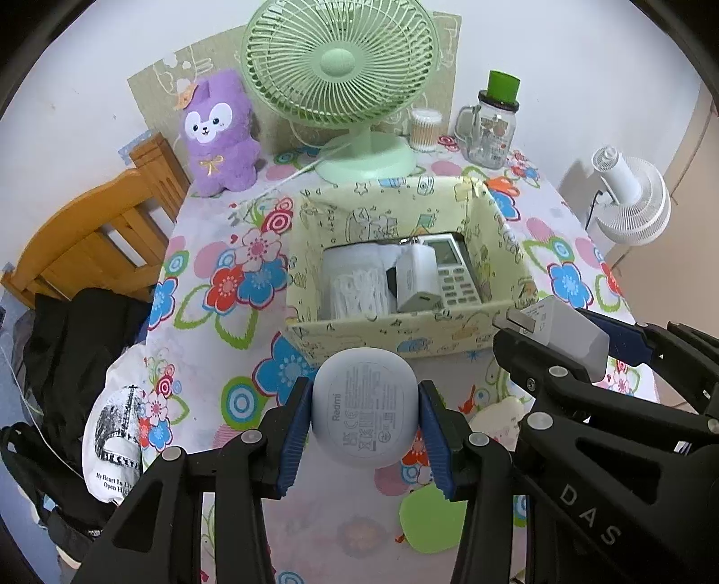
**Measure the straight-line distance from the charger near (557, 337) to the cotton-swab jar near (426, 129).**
0.46 m

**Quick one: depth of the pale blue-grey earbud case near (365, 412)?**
0.10 m

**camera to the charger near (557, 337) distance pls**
0.09 m

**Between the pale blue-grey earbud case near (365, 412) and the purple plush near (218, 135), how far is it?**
0.45 m

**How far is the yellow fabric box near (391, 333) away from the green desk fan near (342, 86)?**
0.26 m

